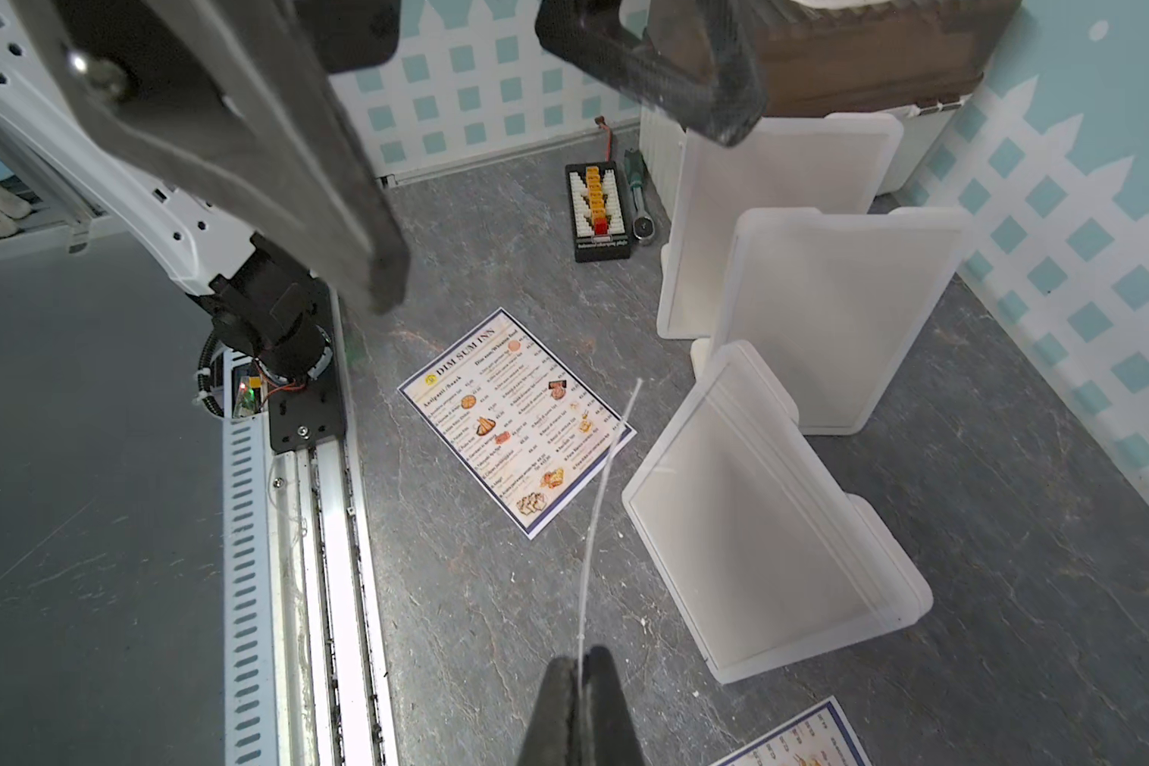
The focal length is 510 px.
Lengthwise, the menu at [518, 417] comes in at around 0.208 meters.
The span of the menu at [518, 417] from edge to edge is 0.143 meters.
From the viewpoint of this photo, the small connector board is 0.625 meters away.
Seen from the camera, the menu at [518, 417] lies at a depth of 0.527 meters.
